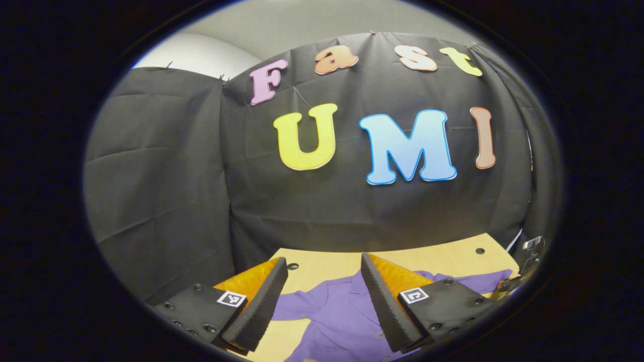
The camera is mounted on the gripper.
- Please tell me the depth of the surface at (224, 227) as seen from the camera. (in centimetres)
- About 98.9 cm from the camera.
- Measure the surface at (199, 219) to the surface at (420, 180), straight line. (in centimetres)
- Just about 124.3 cm.
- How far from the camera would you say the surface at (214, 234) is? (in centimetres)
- That's 88.5 cm.
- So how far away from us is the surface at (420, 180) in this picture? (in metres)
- The camera is 0.575 m from the surface at (420, 180).
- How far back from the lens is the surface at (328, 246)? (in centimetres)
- Approximately 76.1 cm.
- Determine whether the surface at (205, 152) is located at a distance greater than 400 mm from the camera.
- yes
